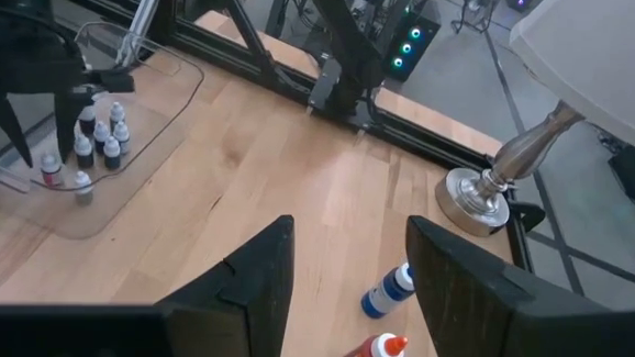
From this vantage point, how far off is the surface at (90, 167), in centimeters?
44.0 cm
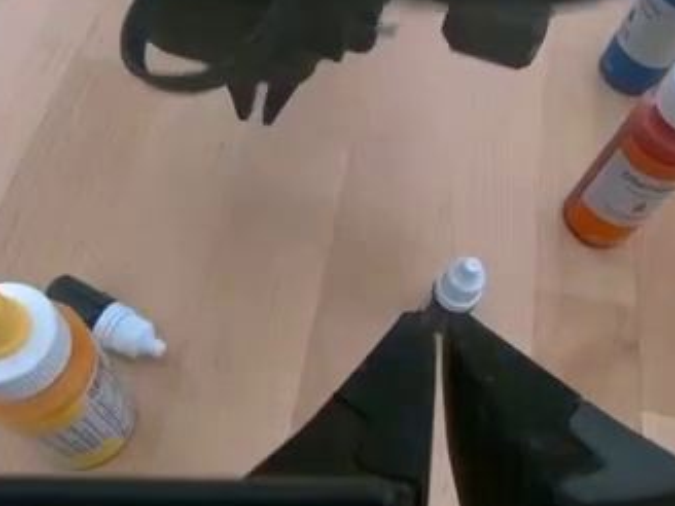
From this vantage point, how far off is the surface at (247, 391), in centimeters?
26.0 cm
